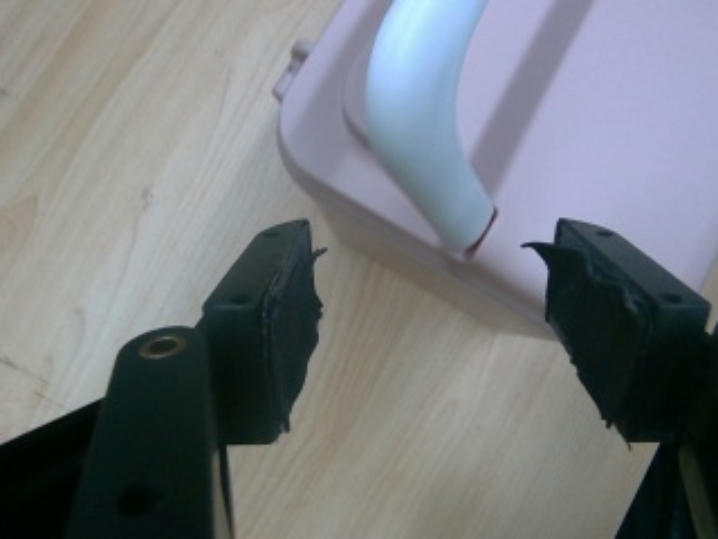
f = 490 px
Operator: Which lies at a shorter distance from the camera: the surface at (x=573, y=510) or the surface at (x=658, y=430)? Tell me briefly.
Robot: The surface at (x=658, y=430), it seems.
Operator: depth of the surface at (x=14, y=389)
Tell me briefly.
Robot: Estimated at 305 mm.
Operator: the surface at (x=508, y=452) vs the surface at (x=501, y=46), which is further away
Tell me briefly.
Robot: the surface at (x=508, y=452)
